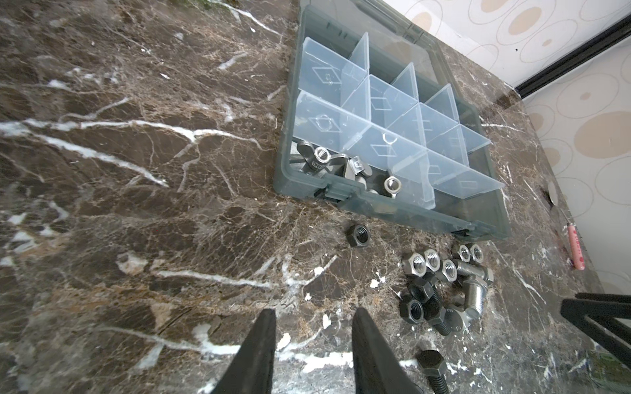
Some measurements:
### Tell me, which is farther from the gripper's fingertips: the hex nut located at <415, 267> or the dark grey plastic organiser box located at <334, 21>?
The dark grey plastic organiser box

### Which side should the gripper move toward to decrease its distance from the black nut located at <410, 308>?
Right

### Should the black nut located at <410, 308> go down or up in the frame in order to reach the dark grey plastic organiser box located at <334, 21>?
Up

